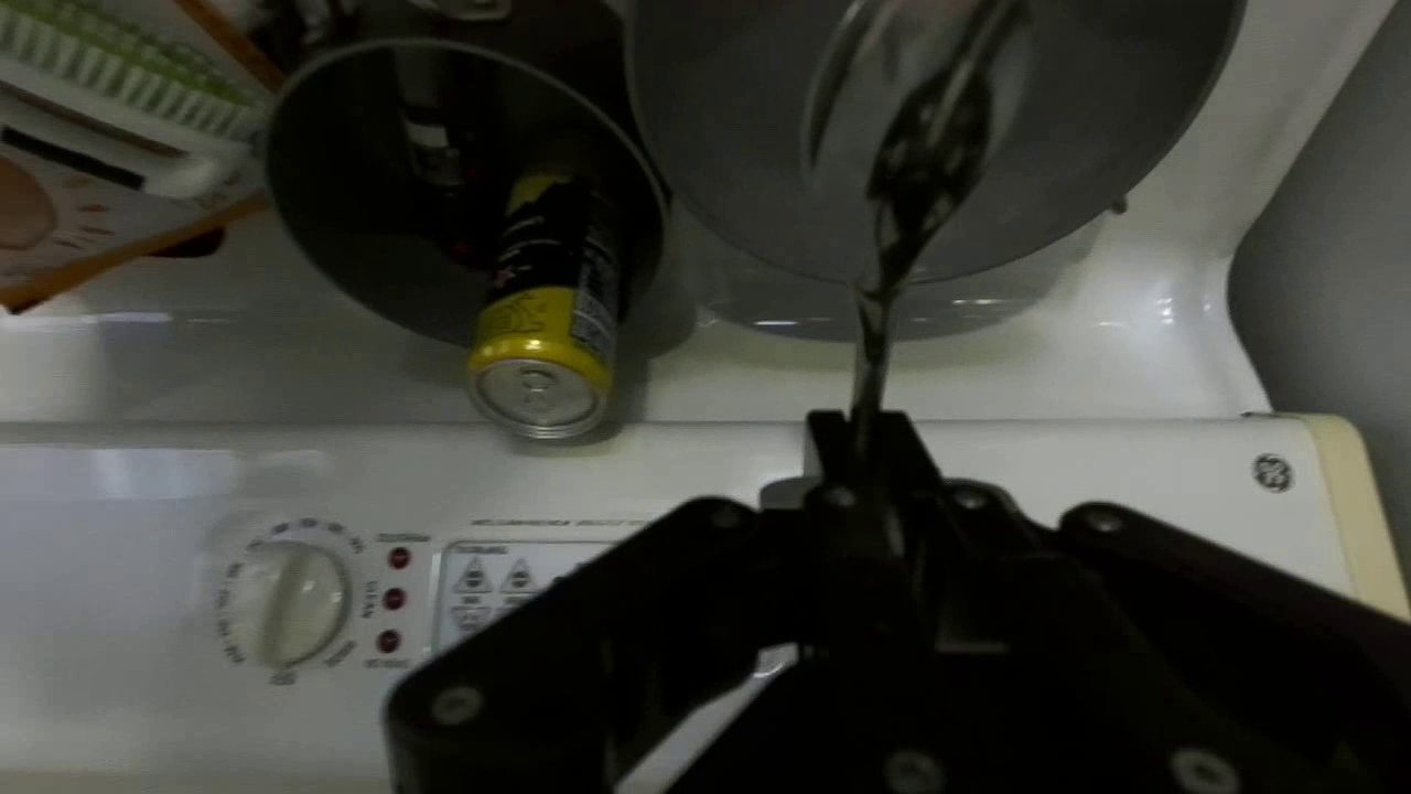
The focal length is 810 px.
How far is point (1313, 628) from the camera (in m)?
0.100
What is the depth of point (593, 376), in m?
0.322
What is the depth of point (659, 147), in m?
0.313
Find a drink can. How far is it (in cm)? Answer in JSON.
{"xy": [546, 321], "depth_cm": 31.5}
